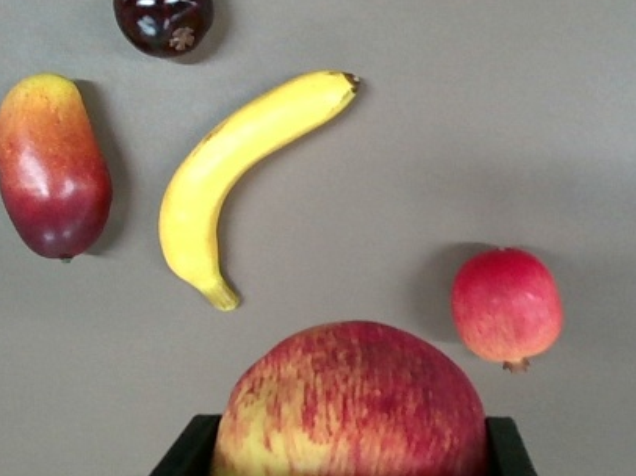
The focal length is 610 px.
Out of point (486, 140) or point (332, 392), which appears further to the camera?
point (486, 140)

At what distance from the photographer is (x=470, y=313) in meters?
0.392

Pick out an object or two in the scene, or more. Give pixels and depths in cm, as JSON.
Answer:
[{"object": "yellow banana", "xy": [237, 171], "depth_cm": 41.5}, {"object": "apple", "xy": [346, 451], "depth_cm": 12.7}, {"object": "pinkish-red round fruit", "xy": [506, 304], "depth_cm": 37.9}, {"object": "dark purple fruit", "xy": [163, 7], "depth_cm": 38.5}, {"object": "red-yellow mango", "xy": [49, 163], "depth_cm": 40.5}]

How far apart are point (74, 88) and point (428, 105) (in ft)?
0.788

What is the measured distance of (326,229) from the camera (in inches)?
17.81

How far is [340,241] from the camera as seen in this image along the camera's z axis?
1.487 ft

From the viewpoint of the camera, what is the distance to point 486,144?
43.1 centimetres

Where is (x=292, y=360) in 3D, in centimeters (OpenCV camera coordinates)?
(-0.6, 2.9, 14.4)

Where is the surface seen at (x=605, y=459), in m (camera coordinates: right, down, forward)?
(0.231, 0.179, 0.466)

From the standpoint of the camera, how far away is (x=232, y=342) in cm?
47.5

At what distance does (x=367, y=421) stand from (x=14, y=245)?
417 mm

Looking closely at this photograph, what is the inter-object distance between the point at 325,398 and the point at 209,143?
0.302 m

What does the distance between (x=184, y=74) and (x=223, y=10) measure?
0.053 m

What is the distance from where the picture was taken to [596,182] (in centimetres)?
42.8

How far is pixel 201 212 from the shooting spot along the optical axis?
0.422 metres

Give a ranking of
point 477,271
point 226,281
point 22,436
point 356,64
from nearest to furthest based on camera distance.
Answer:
1. point 477,271
2. point 356,64
3. point 226,281
4. point 22,436

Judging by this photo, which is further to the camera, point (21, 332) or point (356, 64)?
point (21, 332)

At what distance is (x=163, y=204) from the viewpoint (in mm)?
424
